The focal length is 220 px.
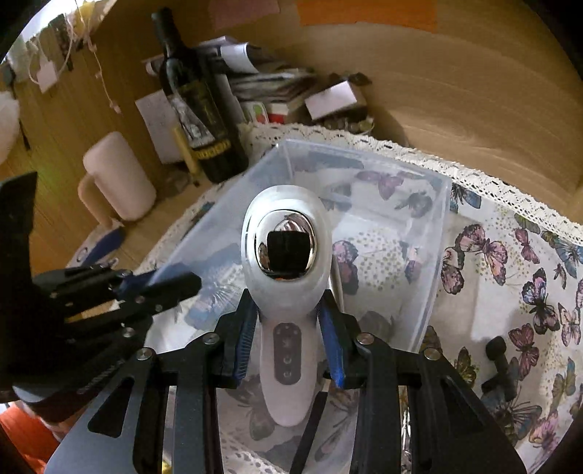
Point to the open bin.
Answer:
[426, 284]

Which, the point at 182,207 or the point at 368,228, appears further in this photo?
the point at 182,207

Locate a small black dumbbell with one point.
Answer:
[499, 368]

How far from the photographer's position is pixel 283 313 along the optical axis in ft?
0.331

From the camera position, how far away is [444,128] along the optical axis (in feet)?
0.810

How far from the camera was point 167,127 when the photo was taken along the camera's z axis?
324 mm

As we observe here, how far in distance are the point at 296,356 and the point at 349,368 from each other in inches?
2.08

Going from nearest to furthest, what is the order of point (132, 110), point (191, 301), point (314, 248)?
1. point (314, 248)
2. point (191, 301)
3. point (132, 110)

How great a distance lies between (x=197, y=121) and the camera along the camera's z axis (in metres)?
0.247

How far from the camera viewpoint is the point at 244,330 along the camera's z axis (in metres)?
0.086

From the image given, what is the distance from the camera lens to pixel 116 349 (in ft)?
0.239

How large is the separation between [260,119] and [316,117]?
3.19 inches

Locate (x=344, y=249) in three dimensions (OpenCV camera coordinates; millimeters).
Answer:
(55, 7, 206)

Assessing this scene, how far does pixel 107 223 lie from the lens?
27.5 centimetres

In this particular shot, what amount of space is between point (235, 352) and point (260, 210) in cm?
5.9

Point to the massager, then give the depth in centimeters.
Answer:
(286, 255), 9.2 centimeters

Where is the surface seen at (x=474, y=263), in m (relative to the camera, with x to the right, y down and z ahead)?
(0.188, 0.021, 0.165)

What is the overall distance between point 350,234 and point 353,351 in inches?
6.02

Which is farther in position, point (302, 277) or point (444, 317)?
point (444, 317)

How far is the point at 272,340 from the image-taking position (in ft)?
0.364
